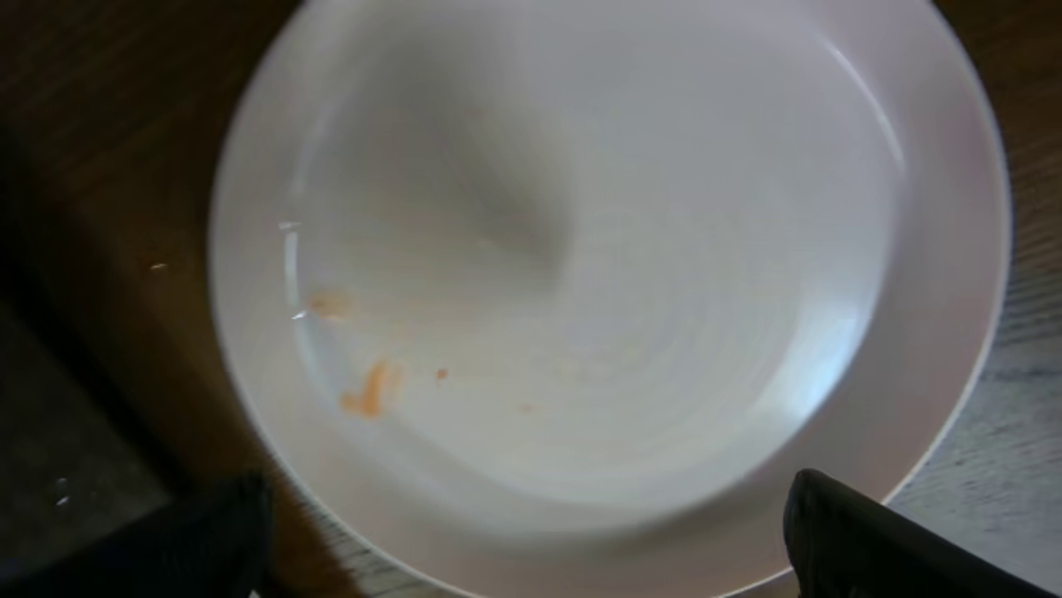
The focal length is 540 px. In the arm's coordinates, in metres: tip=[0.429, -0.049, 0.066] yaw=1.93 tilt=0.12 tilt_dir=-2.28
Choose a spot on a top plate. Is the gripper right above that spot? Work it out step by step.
Top plate: at (614, 249)
Spot straight below the gripper: (540, 339)
Gap right in the picture ≈ 0.020 m
Gap up in the picture ≈ 0.029 m
Picture right, in the arm's axes = (cos(yaw), sin(yaw)) = (cos(1.93), sin(1.93)) = (-0.352, 0.936)
Picture up, in the arm's axes = (-sin(yaw), cos(yaw)) = (-0.936, -0.352)
Move = gap right × picture right + gap up × picture up = 0.020 × (-0.352, 0.936) + 0.029 × (-0.936, -0.352) = (-0.034, 0.009) m
New position = tip + move = (0.429, -0.049) + (-0.034, 0.009) = (0.395, -0.040) m
Distance to move = √((-0.034)² + 0.009²) = 0.035 m
Lined up (within 0.02 m)? 0.035 ≥ 0.02, so no
